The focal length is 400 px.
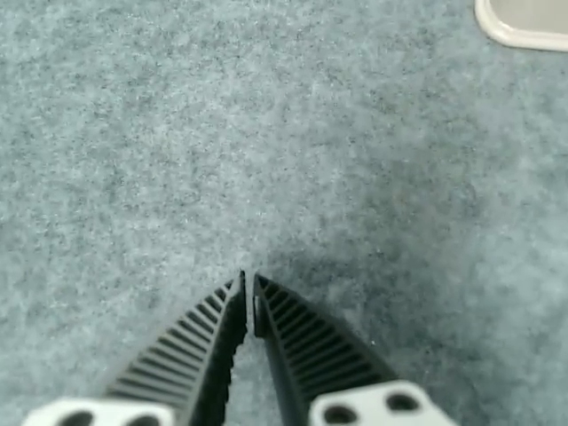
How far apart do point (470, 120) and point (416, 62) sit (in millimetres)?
36

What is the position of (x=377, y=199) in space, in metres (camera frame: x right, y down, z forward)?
(0.039, -0.006, 0.165)

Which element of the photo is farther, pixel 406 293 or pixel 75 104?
pixel 75 104

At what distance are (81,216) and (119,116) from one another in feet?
0.154

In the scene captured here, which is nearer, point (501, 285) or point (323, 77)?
point (501, 285)

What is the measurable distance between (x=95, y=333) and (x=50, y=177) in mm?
69

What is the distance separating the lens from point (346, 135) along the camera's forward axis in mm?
173

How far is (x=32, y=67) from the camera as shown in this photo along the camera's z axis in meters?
0.187

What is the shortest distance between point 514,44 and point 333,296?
0.467 ft

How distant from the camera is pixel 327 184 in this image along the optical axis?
0.548 feet

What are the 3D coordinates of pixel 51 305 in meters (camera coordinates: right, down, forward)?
(-0.089, 0.036, 0.156)

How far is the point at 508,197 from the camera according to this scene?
0.163m

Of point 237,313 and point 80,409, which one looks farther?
point 237,313

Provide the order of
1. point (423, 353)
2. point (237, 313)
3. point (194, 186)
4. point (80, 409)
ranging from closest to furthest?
point (80, 409) → point (237, 313) → point (423, 353) → point (194, 186)

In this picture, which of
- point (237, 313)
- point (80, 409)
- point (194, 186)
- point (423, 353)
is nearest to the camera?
point (80, 409)

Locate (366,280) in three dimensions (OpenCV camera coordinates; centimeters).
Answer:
(3.2, 2.6, 15.5)

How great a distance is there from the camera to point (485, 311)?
5.94 inches

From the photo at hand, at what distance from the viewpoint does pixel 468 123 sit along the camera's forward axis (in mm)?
173

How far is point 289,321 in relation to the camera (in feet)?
0.338

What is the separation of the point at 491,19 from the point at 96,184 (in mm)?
192

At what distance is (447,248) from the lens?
158mm

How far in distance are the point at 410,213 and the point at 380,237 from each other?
16 mm

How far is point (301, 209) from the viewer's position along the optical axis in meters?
0.164
